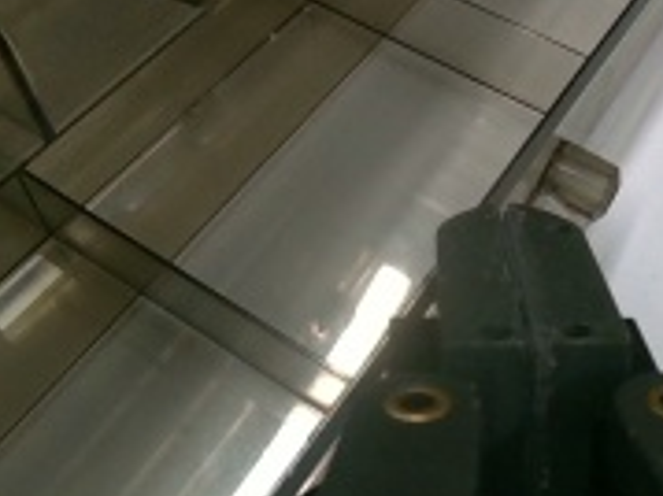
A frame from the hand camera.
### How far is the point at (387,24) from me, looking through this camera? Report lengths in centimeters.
approx. 16.7 cm

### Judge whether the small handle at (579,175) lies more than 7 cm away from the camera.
yes

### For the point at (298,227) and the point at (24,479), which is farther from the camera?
the point at (298,227)

